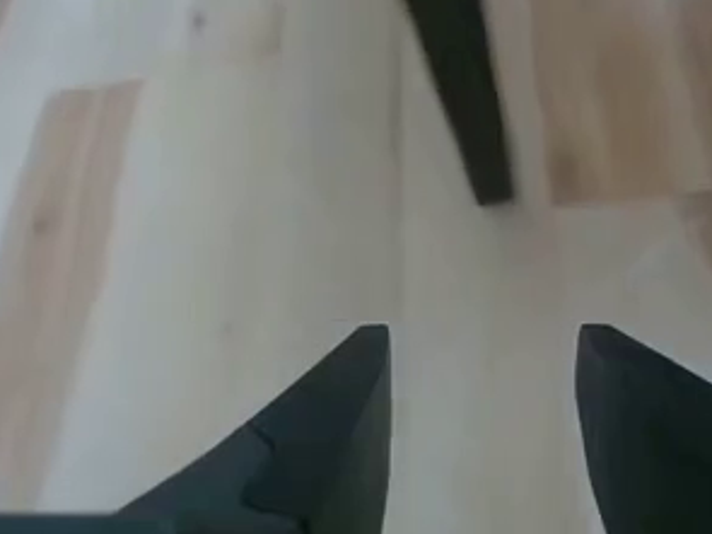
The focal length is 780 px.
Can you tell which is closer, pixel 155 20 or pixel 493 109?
pixel 493 109

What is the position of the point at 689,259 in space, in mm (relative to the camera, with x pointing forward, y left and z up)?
(199, -87, 2)

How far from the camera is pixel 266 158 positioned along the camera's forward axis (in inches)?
9.87

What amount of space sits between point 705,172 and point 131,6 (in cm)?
22.0

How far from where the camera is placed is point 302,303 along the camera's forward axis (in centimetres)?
22.3

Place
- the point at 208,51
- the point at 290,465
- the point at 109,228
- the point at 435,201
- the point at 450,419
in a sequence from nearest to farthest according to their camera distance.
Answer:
the point at 290,465 < the point at 450,419 < the point at 435,201 < the point at 109,228 < the point at 208,51

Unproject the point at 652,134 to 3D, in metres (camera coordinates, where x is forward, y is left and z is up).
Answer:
(0.219, -0.086, 0.038)

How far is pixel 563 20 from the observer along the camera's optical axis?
0.248m

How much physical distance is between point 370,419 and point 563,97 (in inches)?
6.94

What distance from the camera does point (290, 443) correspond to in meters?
0.072

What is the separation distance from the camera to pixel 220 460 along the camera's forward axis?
0.069 metres

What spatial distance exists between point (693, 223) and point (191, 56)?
180mm

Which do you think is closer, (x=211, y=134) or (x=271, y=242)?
(x=271, y=242)

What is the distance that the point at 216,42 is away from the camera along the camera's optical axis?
11.13 inches

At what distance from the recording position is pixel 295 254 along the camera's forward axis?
9.08 inches

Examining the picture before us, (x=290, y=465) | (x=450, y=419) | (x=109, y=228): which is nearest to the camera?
(x=290, y=465)

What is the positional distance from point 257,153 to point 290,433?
188 millimetres

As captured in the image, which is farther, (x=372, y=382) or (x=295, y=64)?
(x=295, y=64)

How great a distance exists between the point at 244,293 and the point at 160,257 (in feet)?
0.106

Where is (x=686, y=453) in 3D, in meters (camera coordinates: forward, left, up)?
(0.071, -0.031, -0.017)

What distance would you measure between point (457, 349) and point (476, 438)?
24 mm

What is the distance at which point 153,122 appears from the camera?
0.891ft

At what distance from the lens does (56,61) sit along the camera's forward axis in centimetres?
29.9
